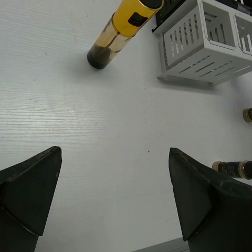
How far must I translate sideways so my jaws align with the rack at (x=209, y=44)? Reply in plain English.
The TCP must translate sideways to align with the rack at (x=209, y=44), by 15.2 cm right.

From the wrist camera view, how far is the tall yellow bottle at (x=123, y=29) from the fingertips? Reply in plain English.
Measured from the fingertips, the tall yellow bottle at (x=123, y=29) is 19.5 cm away.

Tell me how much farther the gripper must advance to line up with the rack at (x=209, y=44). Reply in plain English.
Counting only the direction the gripper points, the rack at (x=209, y=44) is ahead of the jaw tips by 24.6 cm.

